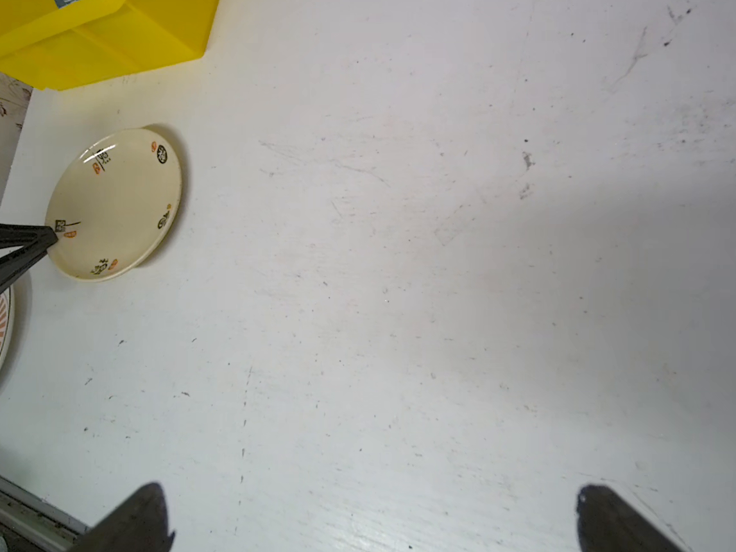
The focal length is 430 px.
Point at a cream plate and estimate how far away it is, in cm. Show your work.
Location: (114, 203)
Endpoints: (55, 264), (171, 147)
Span in pixels = √((171 − 55)² + (264 − 147)²) = 165 px
True span ≈ 17.9 cm
Depth = focal length × true span / span in pixels = 430 × 17.9 / 165 = 46.6 cm
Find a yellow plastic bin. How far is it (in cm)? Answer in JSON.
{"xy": [63, 37], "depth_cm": 44.3}
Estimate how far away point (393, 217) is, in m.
0.284
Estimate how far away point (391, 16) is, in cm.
32.5
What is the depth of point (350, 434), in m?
0.266
